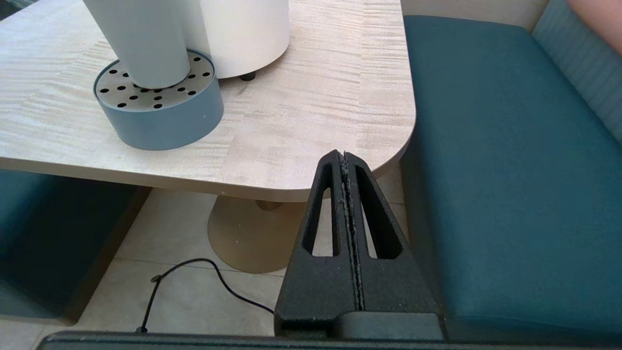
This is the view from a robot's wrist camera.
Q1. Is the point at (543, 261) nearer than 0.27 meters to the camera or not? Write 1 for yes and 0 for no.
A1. 0

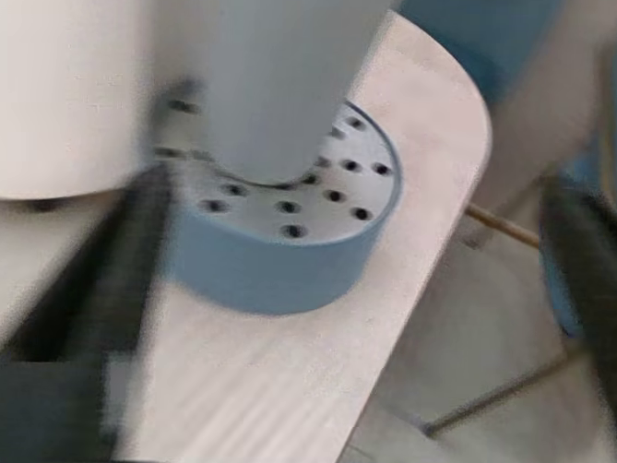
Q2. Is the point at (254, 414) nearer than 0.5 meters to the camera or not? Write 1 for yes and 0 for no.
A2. 1

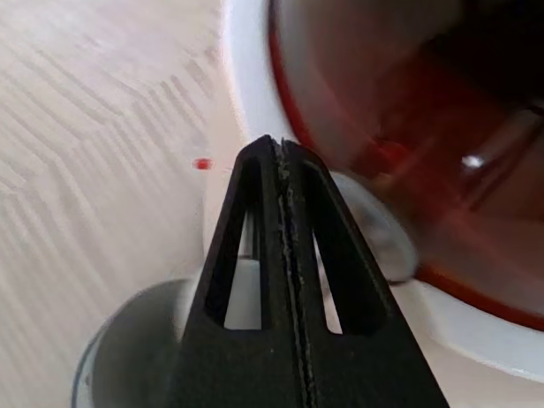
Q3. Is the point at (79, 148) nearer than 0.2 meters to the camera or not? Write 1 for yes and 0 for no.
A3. 0

